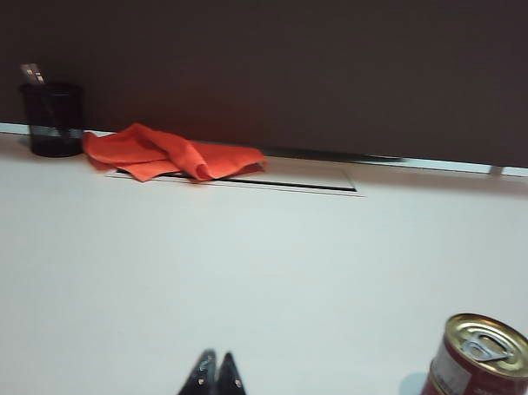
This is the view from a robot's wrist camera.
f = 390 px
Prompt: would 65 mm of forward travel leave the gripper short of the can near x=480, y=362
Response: Yes.

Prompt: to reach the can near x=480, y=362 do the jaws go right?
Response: Yes.

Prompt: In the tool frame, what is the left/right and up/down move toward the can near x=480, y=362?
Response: Right by 140 mm and down by 114 mm.

